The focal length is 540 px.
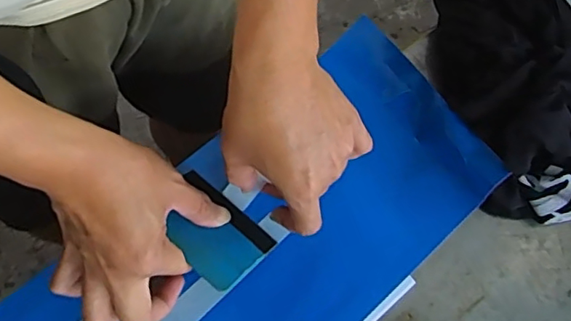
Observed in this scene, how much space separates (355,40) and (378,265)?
0.656 ft

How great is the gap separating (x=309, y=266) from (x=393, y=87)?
17.2 centimetres

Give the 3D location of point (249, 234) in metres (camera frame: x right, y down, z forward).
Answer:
(-0.028, 0.059, 0.461)

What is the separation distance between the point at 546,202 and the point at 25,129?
0.394m

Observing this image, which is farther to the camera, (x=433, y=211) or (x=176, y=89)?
(x=176, y=89)

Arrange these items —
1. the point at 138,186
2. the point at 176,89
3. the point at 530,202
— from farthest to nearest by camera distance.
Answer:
the point at 176,89
the point at 530,202
the point at 138,186

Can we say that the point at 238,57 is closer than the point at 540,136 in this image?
Yes

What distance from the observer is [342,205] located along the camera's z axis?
0.476 metres

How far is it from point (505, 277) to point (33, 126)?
0.372 meters

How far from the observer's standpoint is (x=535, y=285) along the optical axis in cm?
45.1

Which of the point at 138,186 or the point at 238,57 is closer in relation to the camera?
the point at 238,57

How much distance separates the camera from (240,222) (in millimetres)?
465

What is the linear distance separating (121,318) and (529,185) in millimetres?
339

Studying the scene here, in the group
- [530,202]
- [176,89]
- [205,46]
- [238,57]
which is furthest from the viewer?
[176,89]

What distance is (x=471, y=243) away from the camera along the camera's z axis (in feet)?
1.511

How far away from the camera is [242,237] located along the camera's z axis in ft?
1.479

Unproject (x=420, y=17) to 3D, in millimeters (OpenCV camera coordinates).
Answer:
(354, -375, 1352)

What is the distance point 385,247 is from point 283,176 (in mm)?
139

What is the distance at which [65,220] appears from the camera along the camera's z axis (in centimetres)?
39.3

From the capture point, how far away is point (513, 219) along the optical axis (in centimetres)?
46.3

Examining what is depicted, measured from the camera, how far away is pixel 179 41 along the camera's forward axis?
56.1cm

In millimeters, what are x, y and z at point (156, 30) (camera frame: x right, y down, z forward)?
(-126, -129, 532)

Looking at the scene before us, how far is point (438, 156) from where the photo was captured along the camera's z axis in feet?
1.514
